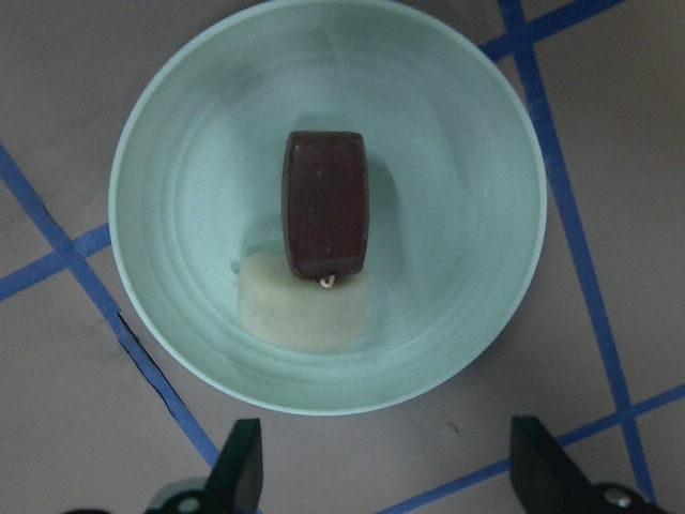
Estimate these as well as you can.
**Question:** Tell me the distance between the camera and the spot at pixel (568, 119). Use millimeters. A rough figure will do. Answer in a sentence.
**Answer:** The spot at pixel (568, 119) is at a depth of 244 mm.

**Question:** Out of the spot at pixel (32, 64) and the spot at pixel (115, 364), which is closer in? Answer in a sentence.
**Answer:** Measured from the camera, the closer of the spot at pixel (32, 64) and the spot at pixel (115, 364) is the spot at pixel (32, 64).

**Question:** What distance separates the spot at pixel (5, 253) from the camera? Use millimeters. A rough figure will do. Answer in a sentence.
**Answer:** The camera sees the spot at pixel (5, 253) at a depth of 243 mm.

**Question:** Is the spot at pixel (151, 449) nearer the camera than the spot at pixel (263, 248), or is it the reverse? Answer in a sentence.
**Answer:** Looking at the spot at pixel (151, 449) and the spot at pixel (263, 248), the camera sits closer to the spot at pixel (263, 248).

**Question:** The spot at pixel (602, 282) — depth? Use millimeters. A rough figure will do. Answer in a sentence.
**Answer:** The camera sees the spot at pixel (602, 282) at a depth of 278 mm.

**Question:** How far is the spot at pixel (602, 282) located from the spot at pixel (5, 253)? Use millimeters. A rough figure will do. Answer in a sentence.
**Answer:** Measured in 3D, the distance from the spot at pixel (602, 282) to the spot at pixel (5, 253) is 313 mm.

